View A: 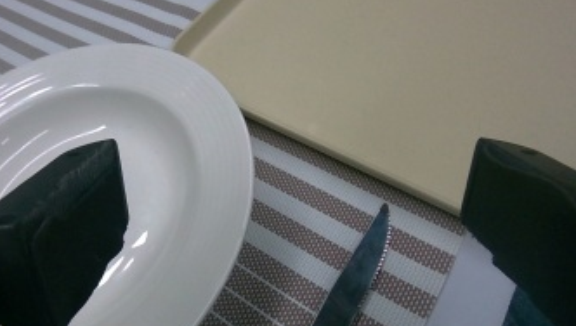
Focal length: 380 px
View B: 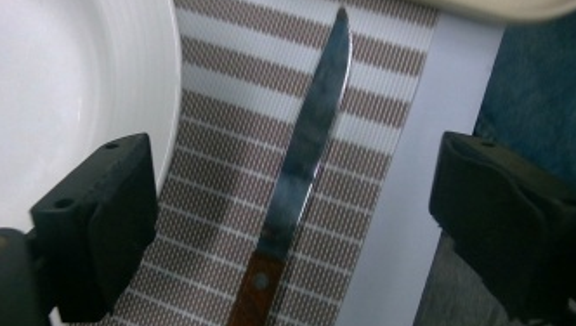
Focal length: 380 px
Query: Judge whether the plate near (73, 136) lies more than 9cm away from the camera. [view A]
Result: Yes.
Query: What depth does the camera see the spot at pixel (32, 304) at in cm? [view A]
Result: ~6.0cm.
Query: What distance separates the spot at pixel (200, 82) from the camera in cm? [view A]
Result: ~21.2cm.
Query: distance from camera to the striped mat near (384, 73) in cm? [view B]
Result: ~16.1cm.
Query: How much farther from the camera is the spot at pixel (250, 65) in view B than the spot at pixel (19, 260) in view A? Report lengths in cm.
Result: 10.5cm.
